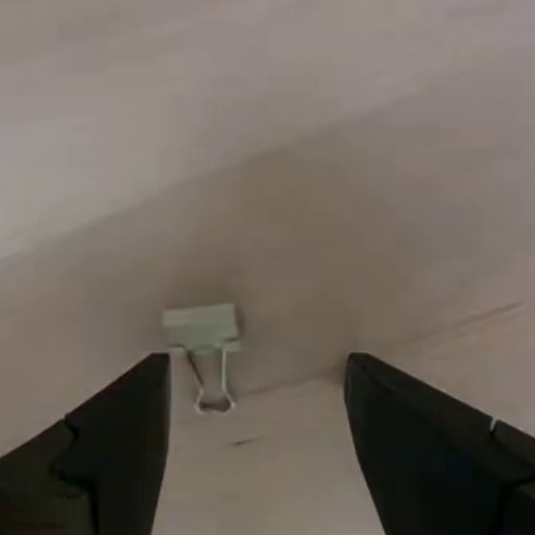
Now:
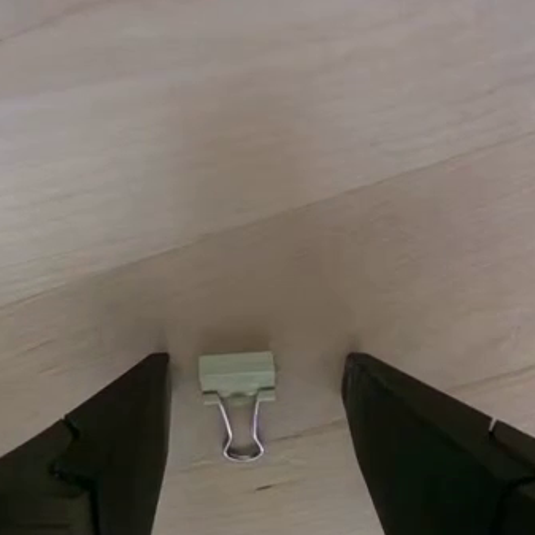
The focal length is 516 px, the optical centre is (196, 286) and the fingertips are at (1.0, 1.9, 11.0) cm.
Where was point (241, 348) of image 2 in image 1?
[208, 299]
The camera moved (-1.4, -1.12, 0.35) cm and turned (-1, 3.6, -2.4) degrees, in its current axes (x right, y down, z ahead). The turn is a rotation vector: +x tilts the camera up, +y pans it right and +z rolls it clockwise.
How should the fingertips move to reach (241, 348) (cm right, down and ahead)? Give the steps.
Same point in image 1: (208, 299)
Lens distortion: small
With the camera's turn undone = (208, 299) rotated by (1, -3.6, 2.4) degrees = (175, 290)
Shift in x = 175 - 241 = -66 px
Pixels from centre = 175 - 196 = -21 px
Depth = (focal length * move right - pixels from centre * move ahead) / shift = (516 * (-1.4) - (-21) * 0.35) / (-66) = (-722.4 - (-7.35)) / (-66) = -715.05 / (-66) = 10.8 cm
Right of the camera = (x - centre x) * depth / focal length = (241 - 196) * 10.8 / 516 = 0.9 cm
Down from the camera = (y - centre y) * depth / focal length = (348 - 286) * 10.8 / 516 = 1.3 cm
From the fingertips = (right, down, depth) - fingertips = (0.9, 1.3, 10.8) - (1.0, 1.9, 11.0) = (-0.1, -0.6, -0.2) cm
Would closing now pinch that exact spot? yes
